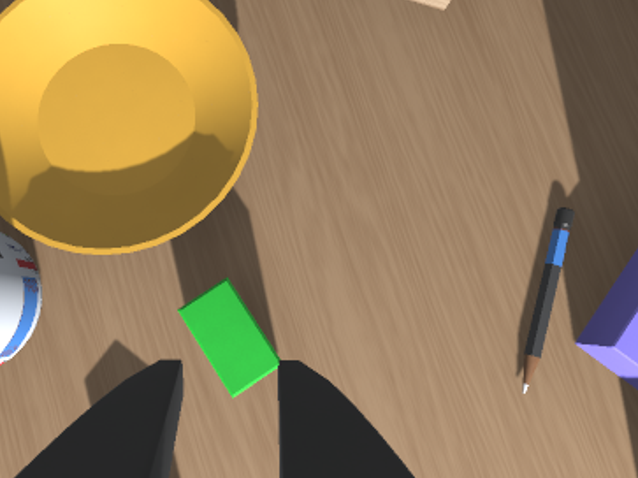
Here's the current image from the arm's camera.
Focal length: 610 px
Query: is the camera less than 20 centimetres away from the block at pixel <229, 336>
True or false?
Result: False
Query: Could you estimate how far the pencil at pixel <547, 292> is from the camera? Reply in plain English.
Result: Close to 32 centimetres.
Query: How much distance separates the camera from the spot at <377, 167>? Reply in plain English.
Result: I'd estimate 33 centimetres.
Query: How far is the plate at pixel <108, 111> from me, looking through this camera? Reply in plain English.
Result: Roughly 31 centimetres.
